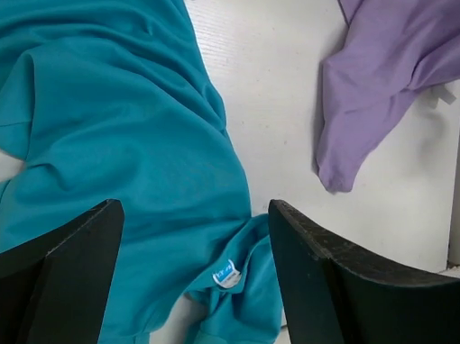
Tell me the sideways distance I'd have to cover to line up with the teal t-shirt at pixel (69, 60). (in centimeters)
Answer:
8.9 centimeters to the left.
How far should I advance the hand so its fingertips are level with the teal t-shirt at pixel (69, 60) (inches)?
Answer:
5.1 inches.
